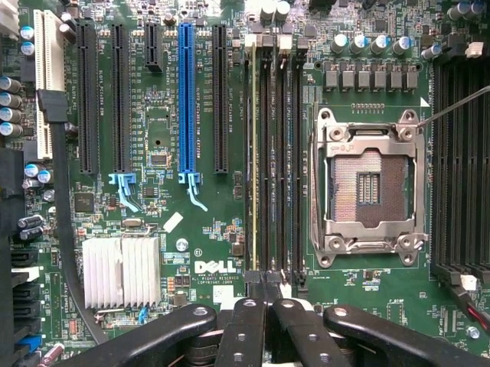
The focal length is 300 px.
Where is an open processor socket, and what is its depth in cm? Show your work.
Position in the image: (369, 187)
Endpoints: (367, 123), (369, 253)
Size in the image = sqrt((369 - 367)^2 + (253 - 123)^2) = 130 px
Real size ≈ 8.4 cm
Depth = focal length * real size / size in the image = 300 * 8.4 / 130 = 19.4 cm
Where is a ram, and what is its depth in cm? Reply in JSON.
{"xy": [254, 153], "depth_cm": 18.9}
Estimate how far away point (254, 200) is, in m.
0.19
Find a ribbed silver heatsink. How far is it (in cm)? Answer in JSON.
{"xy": [121, 271], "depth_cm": 18.6}
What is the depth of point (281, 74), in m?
0.19
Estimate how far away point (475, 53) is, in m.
0.18
